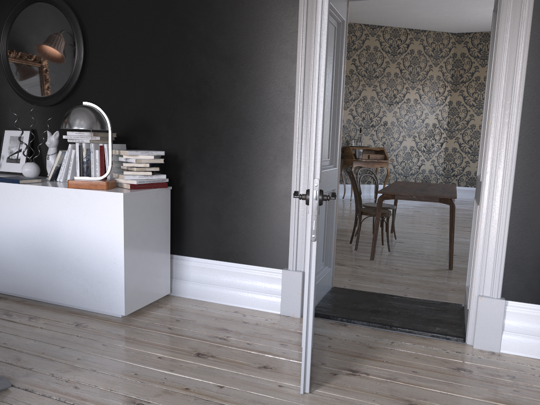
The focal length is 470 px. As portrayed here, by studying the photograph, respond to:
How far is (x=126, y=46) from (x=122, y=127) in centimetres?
63

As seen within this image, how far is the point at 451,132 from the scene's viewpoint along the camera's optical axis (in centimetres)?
1123

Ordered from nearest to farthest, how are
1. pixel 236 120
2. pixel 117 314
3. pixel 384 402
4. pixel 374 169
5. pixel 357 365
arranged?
1. pixel 384 402
2. pixel 357 365
3. pixel 117 314
4. pixel 236 120
5. pixel 374 169

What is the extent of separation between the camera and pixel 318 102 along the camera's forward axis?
214cm

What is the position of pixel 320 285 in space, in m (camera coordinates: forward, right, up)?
(3.66, 0.40, -0.57)

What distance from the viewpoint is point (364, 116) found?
35.2 feet

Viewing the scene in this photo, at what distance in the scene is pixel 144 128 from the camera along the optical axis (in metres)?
3.70

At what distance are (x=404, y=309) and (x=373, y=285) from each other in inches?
26.8

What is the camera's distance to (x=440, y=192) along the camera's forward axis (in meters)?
5.20

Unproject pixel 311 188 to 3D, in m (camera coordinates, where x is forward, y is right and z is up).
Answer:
(2.18, 0.20, 0.11)

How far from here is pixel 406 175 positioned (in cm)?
1120

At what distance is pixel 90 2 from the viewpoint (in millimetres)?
3736

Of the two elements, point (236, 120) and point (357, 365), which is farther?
point (236, 120)

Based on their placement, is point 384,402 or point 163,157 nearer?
point 384,402

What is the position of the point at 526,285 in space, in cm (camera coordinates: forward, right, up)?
(285, 156, -45)

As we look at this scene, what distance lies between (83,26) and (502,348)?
12.7ft

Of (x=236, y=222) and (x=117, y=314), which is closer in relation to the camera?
(x=117, y=314)

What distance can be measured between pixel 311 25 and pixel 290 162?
3.01ft

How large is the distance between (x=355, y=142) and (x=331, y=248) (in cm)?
691

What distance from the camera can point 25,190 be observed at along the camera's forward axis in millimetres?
3360

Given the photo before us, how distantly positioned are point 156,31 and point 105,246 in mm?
1665

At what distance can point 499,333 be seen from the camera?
9.48ft

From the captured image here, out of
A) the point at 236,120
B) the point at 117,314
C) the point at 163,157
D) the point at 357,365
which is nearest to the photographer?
the point at 357,365
